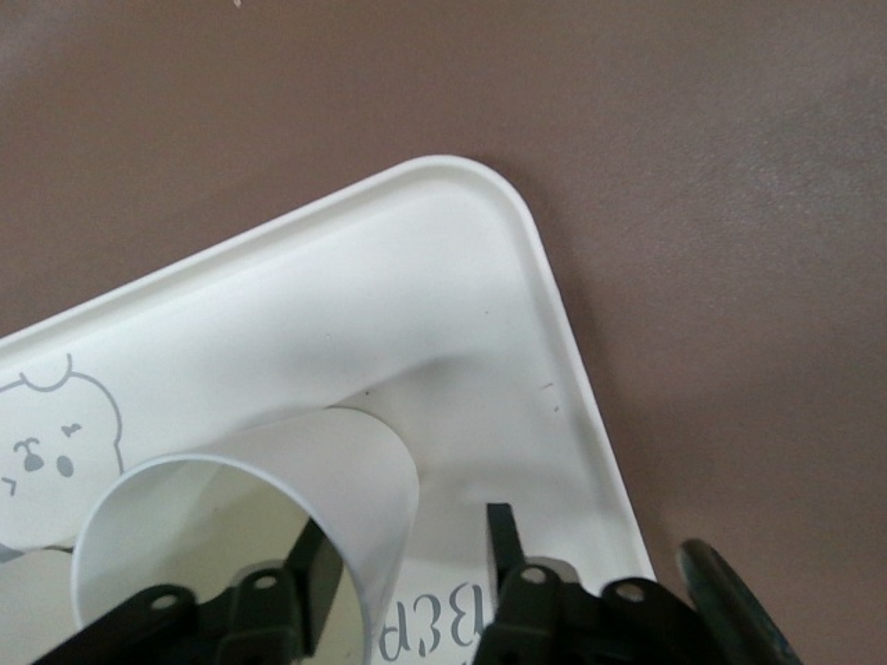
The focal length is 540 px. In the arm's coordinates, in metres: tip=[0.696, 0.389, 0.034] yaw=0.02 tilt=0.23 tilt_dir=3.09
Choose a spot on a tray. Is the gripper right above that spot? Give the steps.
Tray: at (398, 301)
Spot straight below the gripper: (411, 529)
Gap right in the picture ≈ -0.013 m
Gap up in the picture ≈ 0.068 m
Picture right, in the arm's axes = (cos(yaw), sin(yaw)) = (cos(0.02), sin(0.02)) = (1.000, 0.020)
Picture up, in the arm's axes = (-sin(yaw), cos(yaw)) = (-0.020, 1.000)
Move = gap right × picture right + gap up × picture up = -0.013 × (1.000, 0.020) + 0.068 × (-0.020, 1.000) = (-0.014, 0.068) m
Target = tip + move = (0.696, 0.389) + (-0.014, 0.068) = (0.682, 0.457) m
Length of the move = √((-0.014)² + 0.068²) = 0.069 m
Lined up (within 0.02 m)? 0.069 ≥ 0.02, so no
